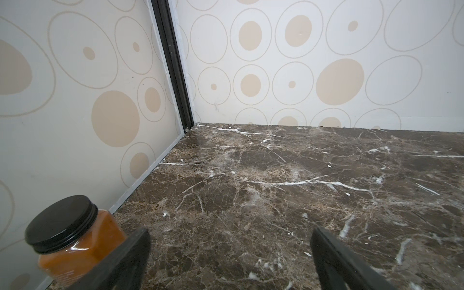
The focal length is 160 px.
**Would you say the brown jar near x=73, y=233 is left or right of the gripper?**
left

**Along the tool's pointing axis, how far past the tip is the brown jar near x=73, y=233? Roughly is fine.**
0.02 m

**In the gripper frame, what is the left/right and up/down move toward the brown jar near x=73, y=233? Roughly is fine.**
left 0.12 m, down 0.03 m

